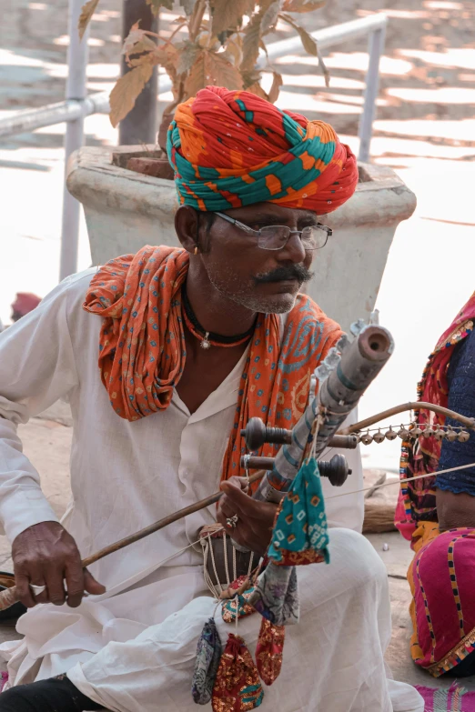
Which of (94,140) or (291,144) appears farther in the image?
(94,140)

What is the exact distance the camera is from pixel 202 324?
450 centimetres

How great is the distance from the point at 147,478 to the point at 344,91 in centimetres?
1682

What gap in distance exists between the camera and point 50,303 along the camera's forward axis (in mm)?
4556

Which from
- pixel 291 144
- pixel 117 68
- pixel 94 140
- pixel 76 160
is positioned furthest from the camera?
pixel 117 68

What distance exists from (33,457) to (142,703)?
331 cm

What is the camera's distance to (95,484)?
15.0 ft

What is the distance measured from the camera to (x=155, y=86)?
8.12 metres

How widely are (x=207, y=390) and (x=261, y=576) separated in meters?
1.14

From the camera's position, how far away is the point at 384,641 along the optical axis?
429 cm

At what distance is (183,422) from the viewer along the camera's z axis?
450 centimetres

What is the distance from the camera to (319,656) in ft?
12.8

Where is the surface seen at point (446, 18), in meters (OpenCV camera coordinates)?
(3.51, -5.67, 33.07)

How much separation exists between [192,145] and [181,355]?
1.58 ft

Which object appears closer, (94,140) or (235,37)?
(235,37)

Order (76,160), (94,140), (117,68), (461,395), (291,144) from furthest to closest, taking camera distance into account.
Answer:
(117,68)
(94,140)
(76,160)
(461,395)
(291,144)

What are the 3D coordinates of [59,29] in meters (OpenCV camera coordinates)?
(-2.33, -4.28, 25.77)

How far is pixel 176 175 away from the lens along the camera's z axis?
4506 millimetres

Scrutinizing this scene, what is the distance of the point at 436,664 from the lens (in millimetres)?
5021

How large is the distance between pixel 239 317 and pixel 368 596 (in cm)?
82

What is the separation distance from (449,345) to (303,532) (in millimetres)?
2103

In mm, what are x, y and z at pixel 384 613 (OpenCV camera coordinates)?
(316, 554, 4229)

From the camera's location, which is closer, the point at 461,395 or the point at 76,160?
the point at 461,395
